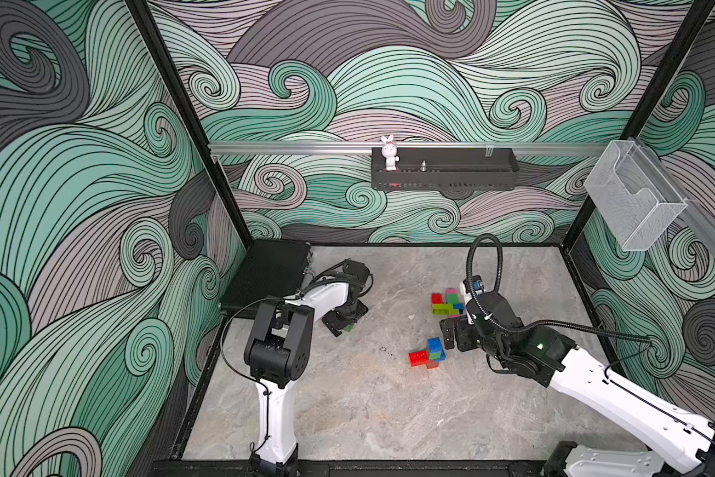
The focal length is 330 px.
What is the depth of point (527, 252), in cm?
122.2
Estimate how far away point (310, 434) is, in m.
0.82
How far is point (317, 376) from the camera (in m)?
0.92
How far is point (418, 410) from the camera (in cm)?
85.4
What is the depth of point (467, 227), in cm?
122.5
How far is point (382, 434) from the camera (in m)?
0.82
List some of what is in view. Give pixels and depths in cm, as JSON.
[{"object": "blue lego brick", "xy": [434, 343], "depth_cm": 85.0}, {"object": "red long lego brick", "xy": [419, 358], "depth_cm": 88.6}]
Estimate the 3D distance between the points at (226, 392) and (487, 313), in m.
0.73
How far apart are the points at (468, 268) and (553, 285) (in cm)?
70.1
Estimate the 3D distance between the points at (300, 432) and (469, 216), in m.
0.86
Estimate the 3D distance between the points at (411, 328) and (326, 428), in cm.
36.1
